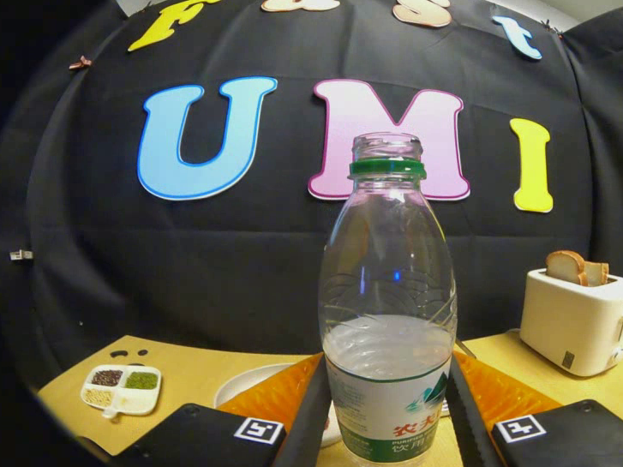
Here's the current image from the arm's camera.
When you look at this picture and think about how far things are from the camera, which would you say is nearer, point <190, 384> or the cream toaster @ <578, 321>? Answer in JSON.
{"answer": "cream toaster @ <578, 321>"}
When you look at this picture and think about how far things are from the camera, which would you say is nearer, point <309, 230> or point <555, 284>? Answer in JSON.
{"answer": "point <555, 284>"}
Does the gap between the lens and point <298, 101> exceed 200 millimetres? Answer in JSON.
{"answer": true}
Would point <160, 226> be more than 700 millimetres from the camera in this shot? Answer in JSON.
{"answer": false}
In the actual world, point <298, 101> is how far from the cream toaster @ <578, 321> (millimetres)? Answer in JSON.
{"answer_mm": 653}
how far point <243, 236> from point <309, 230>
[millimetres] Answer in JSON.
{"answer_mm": 122}
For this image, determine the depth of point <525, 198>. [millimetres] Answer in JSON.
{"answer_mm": 528}
